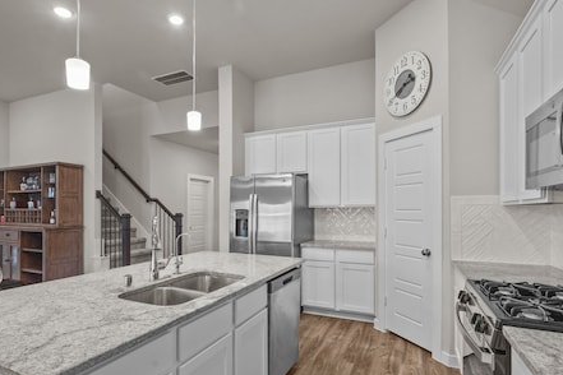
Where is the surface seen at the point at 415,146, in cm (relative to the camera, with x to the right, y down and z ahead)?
(127, -38, 333)

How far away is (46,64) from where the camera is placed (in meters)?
4.55

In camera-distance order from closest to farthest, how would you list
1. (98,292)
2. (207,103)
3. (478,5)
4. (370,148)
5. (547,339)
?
1. (547,339)
2. (98,292)
3. (478,5)
4. (370,148)
5. (207,103)

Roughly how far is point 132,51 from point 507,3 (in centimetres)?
394

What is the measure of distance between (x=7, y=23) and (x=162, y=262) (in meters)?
3.40

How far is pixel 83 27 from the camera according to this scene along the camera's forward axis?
143 inches

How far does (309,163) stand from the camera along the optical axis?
4439 mm

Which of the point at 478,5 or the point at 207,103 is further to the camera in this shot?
the point at 207,103

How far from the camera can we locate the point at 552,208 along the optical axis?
2678mm

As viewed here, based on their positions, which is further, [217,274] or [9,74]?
[9,74]

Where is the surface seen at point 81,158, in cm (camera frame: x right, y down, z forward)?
(-322, -44, 516)

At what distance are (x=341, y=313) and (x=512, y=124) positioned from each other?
8.61ft

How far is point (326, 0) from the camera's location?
3381mm

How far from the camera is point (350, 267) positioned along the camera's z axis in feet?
13.0

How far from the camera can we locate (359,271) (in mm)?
3906

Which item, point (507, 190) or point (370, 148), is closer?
point (507, 190)

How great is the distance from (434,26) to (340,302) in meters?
3.01

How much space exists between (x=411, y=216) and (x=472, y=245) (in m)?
0.57

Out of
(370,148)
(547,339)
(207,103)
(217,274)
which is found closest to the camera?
(547,339)

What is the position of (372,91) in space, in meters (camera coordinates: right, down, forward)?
(1.18, -1.25, 4.62)

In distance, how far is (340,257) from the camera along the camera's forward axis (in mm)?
4008

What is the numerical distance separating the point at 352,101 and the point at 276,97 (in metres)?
1.14

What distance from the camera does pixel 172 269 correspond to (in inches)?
88.7
